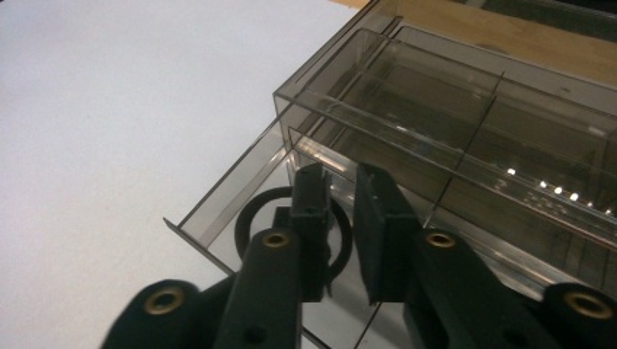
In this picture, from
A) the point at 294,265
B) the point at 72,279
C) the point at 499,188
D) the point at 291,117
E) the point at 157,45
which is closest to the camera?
the point at 294,265

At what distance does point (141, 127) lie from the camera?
0.902ft

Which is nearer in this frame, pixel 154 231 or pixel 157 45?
pixel 154 231

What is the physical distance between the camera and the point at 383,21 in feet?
0.63

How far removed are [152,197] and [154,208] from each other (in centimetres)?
1.1

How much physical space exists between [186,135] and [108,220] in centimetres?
8.8

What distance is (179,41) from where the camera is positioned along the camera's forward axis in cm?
34.0

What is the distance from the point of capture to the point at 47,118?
28.7 cm

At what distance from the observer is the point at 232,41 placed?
13.20 inches

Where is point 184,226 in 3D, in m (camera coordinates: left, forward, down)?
(0.045, 0.116, 0.019)

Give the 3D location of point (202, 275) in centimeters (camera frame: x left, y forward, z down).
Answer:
(6.7, 20.3, 6.5)

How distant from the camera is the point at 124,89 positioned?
304mm

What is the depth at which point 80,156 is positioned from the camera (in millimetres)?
261

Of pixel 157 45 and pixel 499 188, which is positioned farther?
pixel 157 45

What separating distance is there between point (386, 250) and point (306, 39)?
300 millimetres

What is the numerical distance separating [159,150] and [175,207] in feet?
0.19

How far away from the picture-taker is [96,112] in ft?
0.94

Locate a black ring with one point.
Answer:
(251,218)
